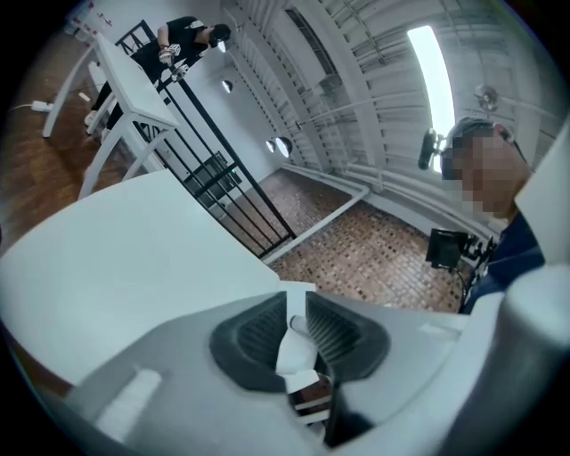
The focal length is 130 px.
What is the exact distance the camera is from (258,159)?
5206mm

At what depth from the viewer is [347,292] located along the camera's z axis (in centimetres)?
128.8

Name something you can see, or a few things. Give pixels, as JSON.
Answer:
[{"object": "small white scrap", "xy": [297, 345]}]

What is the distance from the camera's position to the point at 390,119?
1.225 m

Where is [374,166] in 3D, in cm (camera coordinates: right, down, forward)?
(129.9, -90.7, 174.2)

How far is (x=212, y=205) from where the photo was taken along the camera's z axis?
544.0cm

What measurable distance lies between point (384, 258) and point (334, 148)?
2393mm

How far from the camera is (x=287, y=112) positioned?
127.76 inches

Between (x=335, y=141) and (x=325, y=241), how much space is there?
2.132 meters

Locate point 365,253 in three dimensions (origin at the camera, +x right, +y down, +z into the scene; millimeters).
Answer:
(929, 335, 1483)

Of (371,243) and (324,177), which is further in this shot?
(324,177)

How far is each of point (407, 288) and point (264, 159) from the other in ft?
19.298

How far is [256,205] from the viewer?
13.251ft

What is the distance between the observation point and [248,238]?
297.6cm

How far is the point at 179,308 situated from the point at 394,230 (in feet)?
6.625

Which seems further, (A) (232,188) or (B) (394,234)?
(A) (232,188)

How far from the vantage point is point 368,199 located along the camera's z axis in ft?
6.683

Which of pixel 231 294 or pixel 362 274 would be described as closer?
pixel 231 294
